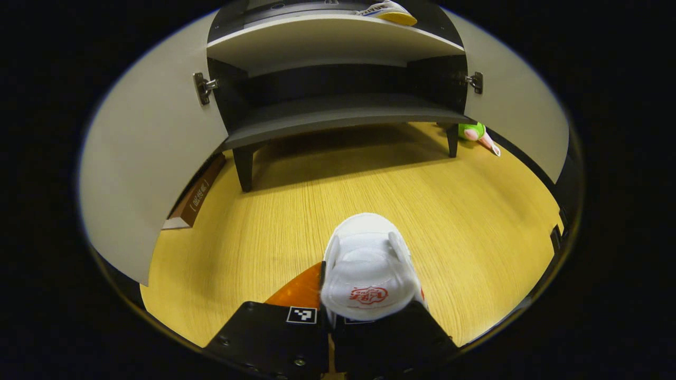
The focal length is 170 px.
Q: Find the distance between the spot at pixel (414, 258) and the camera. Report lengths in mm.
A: 164 mm.
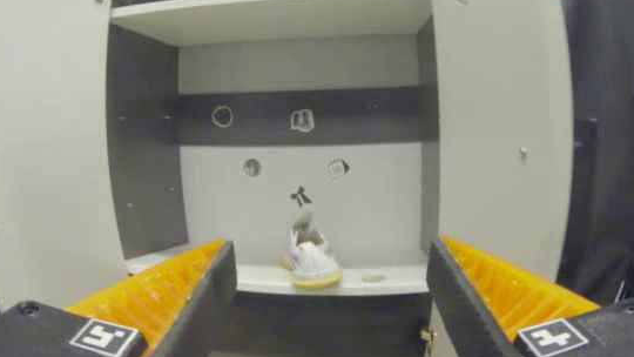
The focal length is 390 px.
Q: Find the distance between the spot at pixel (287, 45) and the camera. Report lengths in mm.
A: 685 mm.
